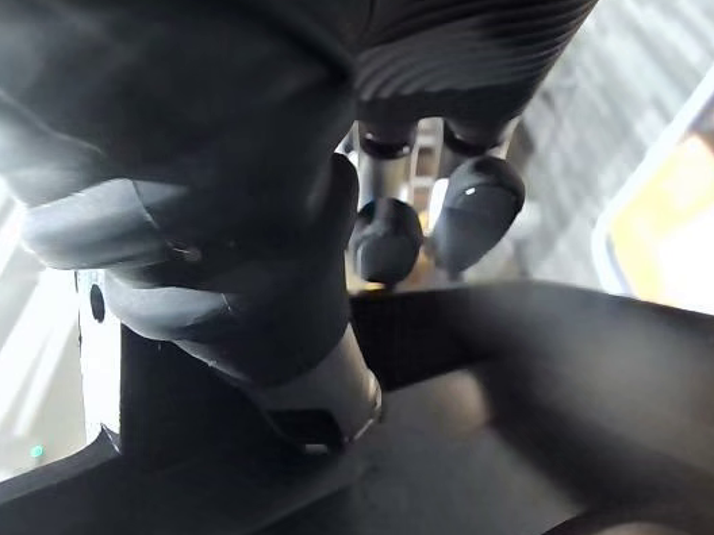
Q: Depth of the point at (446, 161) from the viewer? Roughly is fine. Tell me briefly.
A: It's about 0.13 metres away.
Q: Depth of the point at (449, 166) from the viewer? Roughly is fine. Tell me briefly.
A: It's about 0.13 metres away.
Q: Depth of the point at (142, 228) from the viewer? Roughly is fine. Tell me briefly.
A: It's about 0.06 metres away.
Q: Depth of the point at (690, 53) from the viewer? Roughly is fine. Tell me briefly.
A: It's about 0.89 metres away.
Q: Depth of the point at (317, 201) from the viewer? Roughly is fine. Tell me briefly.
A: It's about 0.07 metres away.
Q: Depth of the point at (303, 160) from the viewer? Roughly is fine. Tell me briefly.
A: It's about 0.06 metres away.
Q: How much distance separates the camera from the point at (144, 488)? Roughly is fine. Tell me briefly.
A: About 0.08 metres.
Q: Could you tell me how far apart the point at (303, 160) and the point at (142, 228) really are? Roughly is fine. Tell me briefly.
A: approx 0.03 metres
